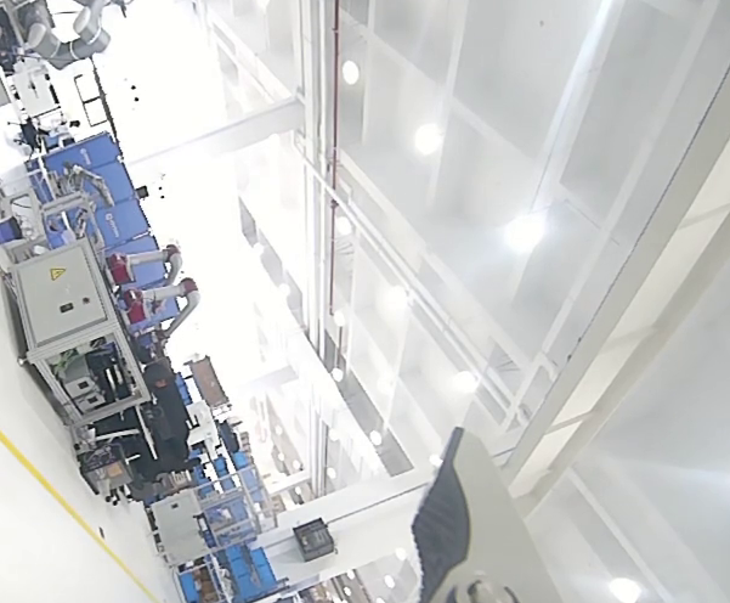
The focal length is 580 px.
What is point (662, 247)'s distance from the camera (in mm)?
4054

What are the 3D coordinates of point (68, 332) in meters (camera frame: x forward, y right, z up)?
(4.335, -2.338, -0.196)

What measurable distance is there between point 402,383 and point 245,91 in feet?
14.758

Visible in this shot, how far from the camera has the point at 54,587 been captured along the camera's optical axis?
2.856 m

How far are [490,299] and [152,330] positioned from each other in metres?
3.289

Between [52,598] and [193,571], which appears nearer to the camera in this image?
[52,598]

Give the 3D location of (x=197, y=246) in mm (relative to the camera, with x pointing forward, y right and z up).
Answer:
(8116, -2279, 822)

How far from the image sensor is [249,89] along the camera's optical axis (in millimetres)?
8369

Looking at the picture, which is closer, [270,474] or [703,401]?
[703,401]

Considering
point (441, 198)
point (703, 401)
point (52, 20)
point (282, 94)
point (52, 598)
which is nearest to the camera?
point (52, 598)

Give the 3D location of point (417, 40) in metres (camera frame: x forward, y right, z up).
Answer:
(6.103, 0.432, 2.370)

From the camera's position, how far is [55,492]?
363.6 centimetres

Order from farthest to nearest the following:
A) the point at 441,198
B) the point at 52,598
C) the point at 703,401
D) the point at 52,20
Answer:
1. the point at 441,198
2. the point at 703,401
3. the point at 52,20
4. the point at 52,598

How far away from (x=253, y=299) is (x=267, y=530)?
10.623 ft

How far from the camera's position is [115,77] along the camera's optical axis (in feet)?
25.012

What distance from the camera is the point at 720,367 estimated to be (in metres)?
4.628

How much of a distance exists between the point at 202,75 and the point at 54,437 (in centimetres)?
585.3

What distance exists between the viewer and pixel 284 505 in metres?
8.245

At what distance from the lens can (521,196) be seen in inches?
220.65

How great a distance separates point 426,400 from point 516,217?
2934 millimetres

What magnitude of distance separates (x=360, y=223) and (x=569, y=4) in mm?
3318

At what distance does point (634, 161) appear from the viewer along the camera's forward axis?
4.597 m

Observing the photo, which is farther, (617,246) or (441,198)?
(441,198)
